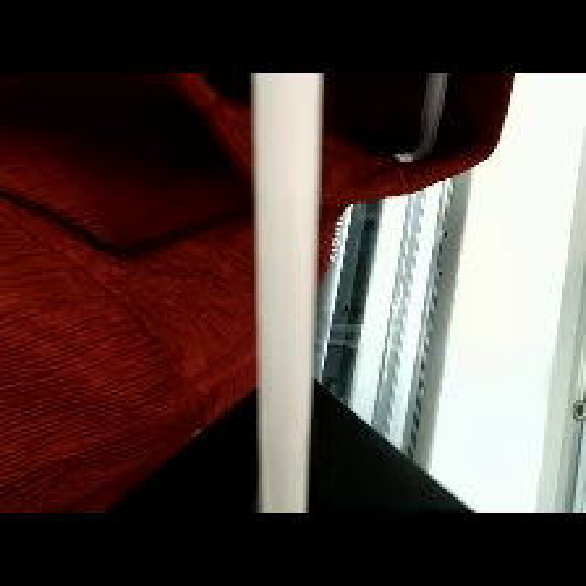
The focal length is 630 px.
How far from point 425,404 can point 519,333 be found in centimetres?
6.2

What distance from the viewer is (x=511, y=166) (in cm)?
31.9

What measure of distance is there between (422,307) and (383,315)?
2.0cm

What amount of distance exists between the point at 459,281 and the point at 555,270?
5.5cm

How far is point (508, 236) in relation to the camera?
31.6cm

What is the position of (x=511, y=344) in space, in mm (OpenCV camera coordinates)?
(119, 20, 314)

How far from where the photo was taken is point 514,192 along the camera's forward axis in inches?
12.54

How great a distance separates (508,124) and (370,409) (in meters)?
0.16

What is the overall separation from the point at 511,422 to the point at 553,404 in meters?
0.03

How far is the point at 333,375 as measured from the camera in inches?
11.58

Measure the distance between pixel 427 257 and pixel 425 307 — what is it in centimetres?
2.4

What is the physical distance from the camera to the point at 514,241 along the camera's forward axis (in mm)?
317

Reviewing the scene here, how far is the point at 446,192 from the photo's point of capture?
0.31m

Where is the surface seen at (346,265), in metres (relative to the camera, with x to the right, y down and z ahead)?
(0.035, -0.018, 0.300)

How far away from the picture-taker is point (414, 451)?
30.0 cm

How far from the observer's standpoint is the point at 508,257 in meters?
0.32

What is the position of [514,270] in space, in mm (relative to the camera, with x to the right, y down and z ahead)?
(121, -16, 316)

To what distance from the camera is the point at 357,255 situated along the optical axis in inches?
11.87
